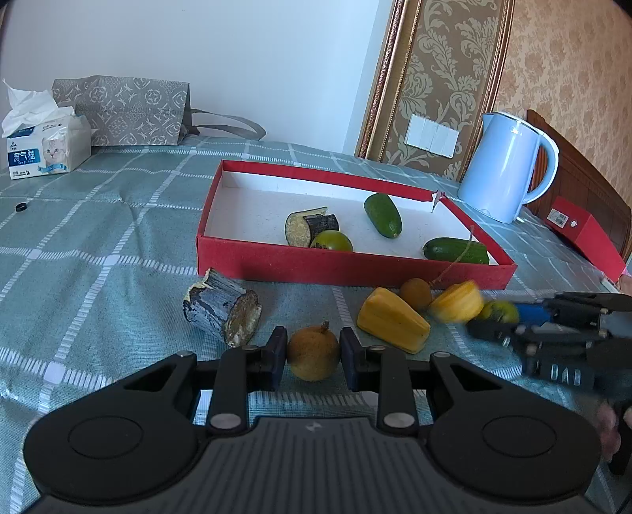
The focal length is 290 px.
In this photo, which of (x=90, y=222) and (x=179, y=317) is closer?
(x=179, y=317)

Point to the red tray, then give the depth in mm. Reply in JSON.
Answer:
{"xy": [348, 265], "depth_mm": 215}

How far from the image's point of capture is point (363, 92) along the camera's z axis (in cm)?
69.0

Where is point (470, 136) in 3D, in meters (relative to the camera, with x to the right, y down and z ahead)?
(0.487, -0.392, 0.758)

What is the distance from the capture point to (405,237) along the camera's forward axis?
33.2cm

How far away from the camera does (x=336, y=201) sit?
37.2 cm

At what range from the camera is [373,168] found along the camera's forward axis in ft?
1.972

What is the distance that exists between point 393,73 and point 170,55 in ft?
1.912

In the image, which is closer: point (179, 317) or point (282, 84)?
point (179, 317)

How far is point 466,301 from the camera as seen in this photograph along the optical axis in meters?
0.193

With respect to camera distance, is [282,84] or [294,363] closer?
[294,363]

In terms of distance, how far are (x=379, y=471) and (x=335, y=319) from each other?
154mm

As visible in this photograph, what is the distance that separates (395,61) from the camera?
0.601 m

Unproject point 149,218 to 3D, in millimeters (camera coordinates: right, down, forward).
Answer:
(-157, -43, 252)

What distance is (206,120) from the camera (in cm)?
60.2

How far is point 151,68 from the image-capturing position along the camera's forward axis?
57.2cm

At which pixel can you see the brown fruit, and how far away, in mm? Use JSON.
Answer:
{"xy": [313, 352], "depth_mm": 129}

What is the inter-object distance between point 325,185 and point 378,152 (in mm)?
448

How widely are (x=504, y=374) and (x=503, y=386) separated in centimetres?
15.2
